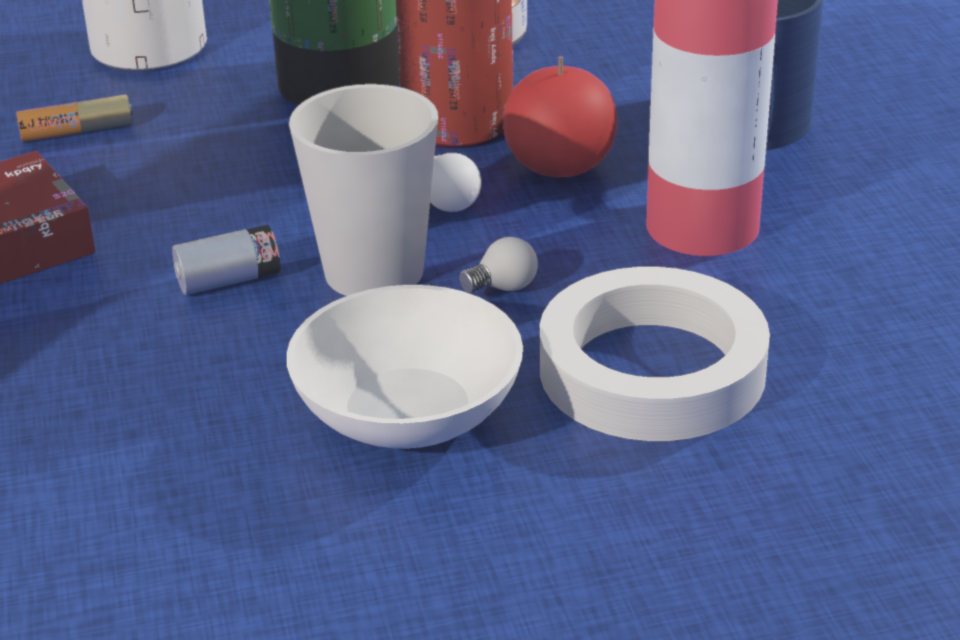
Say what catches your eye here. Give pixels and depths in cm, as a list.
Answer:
- battery [226, 259]: 87.9 cm

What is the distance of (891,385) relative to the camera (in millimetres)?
814

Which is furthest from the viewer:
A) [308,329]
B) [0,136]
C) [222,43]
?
[222,43]

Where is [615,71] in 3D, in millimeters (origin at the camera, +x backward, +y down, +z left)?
(-1085, -155, -84)

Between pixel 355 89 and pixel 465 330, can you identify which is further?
pixel 355 89

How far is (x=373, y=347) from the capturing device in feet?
2.714

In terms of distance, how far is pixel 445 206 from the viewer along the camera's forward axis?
3.078ft

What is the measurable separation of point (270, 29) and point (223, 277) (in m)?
0.314

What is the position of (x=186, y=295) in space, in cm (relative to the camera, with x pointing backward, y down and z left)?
(-88.9, -1.3, 15.0)

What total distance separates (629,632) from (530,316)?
0.223 metres

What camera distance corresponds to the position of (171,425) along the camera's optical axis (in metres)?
0.801

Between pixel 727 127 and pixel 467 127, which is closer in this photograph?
pixel 727 127

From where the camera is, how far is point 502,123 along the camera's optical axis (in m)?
1.010

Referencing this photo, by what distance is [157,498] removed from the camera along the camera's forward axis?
75.9 cm

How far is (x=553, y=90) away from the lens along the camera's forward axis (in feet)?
3.098

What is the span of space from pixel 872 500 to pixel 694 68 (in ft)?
0.768

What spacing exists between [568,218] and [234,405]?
22.9 centimetres

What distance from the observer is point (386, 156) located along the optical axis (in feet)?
2.710
